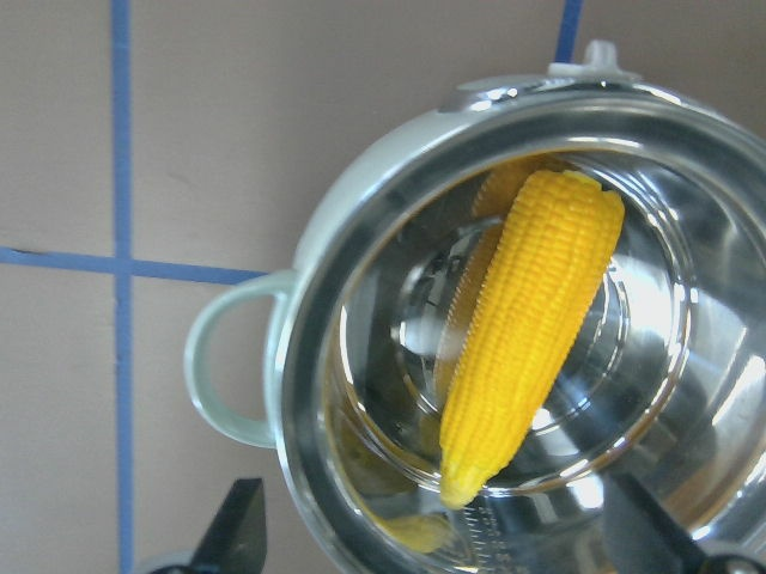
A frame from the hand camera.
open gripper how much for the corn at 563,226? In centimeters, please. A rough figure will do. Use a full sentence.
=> The corn at 563,226 has a width of 5 centimeters.
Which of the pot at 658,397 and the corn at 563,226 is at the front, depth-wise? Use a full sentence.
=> Of the pot at 658,397 and the corn at 563,226, the lower depth value goes to the corn.
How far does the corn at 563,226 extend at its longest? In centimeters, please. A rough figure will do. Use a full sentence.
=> Based on the photo, the length of the corn at 563,226 is estimated at 18 centimeters.
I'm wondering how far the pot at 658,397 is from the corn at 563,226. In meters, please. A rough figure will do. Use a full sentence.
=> The straight-line distance between the corn at 563,226 and the pot at 658,397 is 0.13 meters.
